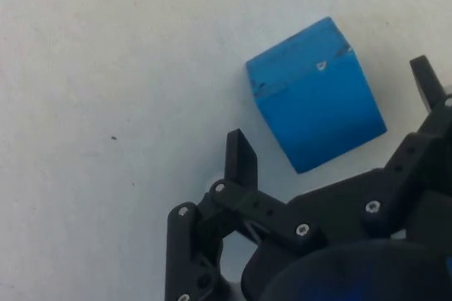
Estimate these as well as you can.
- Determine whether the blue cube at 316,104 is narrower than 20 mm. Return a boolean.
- false
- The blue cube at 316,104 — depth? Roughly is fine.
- approximately 23 cm
